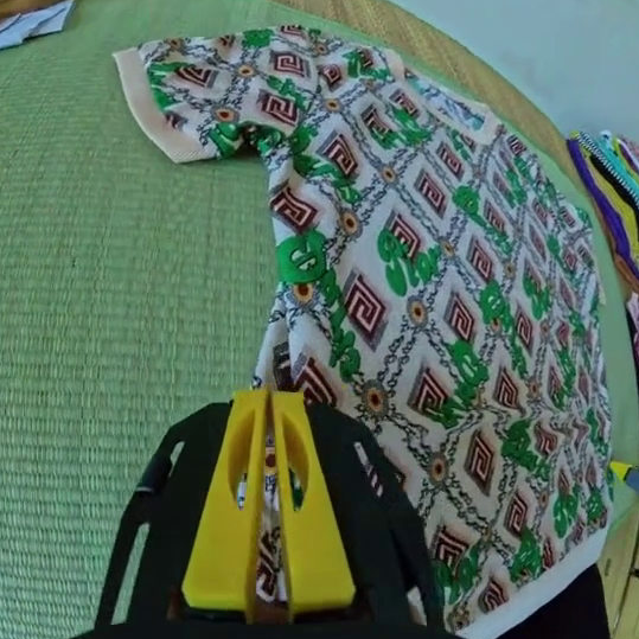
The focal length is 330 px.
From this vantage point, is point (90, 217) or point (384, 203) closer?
point (90, 217)

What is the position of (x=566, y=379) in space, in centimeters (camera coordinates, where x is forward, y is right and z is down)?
(44.2, 38.6, 6.7)

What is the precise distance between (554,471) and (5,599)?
23.59 inches

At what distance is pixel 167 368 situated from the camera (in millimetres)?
205

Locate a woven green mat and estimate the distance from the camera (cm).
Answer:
(29, 327), 17.4 cm

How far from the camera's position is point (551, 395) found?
1.340 feet

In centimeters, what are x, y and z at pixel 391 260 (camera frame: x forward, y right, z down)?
(32.6, 7.0, -5.9)

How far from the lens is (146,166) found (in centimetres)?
25.1

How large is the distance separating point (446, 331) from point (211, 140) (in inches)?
11.02

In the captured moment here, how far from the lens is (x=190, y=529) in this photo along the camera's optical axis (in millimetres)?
60

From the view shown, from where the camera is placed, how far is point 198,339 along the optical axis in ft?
0.725

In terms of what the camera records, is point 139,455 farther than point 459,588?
No

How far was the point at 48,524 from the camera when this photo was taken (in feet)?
0.441

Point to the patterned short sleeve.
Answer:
(408, 301)

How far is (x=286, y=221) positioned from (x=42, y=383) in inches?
8.77

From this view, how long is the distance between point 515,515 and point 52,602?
0.452m

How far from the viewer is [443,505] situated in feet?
0.873

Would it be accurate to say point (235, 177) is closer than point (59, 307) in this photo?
No

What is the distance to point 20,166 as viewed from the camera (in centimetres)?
20.5
